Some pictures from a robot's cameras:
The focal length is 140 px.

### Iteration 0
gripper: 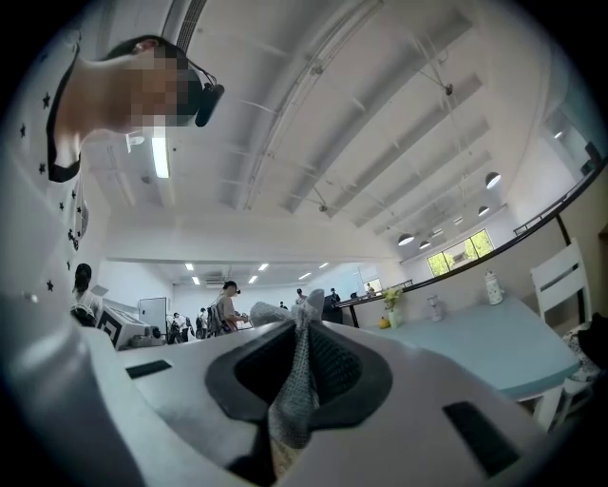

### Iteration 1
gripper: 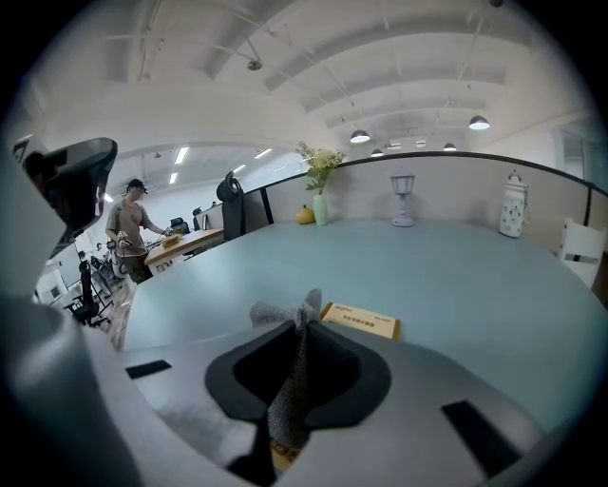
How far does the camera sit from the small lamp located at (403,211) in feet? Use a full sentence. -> Seen from the camera, the small lamp located at (403,211) lies at a depth of 1.3 ft.
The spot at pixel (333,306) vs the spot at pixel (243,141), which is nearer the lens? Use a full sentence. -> In the comparison between the spot at pixel (333,306) and the spot at pixel (243,141), the closer to the camera is the spot at pixel (333,306).
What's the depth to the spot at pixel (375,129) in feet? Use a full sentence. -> From the viewpoint of this photo, the spot at pixel (375,129) is 13.9 ft away.
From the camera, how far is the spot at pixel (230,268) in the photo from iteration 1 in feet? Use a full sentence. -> The spot at pixel (230,268) in the photo from iteration 1 sits 1.1 ft from the camera.
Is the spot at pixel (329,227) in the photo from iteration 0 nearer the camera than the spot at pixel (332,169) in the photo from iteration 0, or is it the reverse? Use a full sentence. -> Of the spot at pixel (332,169) in the photo from iteration 0 and the spot at pixel (329,227) in the photo from iteration 0, the one nearer the lens is the spot at pixel (332,169) in the photo from iteration 0.
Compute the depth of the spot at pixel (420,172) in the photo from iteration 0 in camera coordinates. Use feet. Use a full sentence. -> Seen from the camera, the spot at pixel (420,172) in the photo from iteration 0 lies at a depth of 10.8 ft.
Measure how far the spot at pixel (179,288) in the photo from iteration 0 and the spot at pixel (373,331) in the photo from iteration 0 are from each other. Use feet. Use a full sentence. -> Between the spot at pixel (179,288) in the photo from iteration 0 and the spot at pixel (373,331) in the photo from iteration 0, the distance is 23.8 ft.
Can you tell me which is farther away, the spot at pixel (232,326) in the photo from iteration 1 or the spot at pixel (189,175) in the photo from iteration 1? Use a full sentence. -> Between the spot at pixel (232,326) in the photo from iteration 1 and the spot at pixel (189,175) in the photo from iteration 1, the object deeper in the scene is the spot at pixel (189,175) in the photo from iteration 1.
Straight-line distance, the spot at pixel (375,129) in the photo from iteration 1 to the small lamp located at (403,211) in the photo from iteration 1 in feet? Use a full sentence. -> The real-world distance between the spot at pixel (375,129) in the photo from iteration 1 and the small lamp located at (403,211) in the photo from iteration 1 is approximately 20.8 ft.
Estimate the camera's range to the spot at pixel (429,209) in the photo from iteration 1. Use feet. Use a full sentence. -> The camera depth at the spot at pixel (429,209) in the photo from iteration 1 is 1.4 ft.
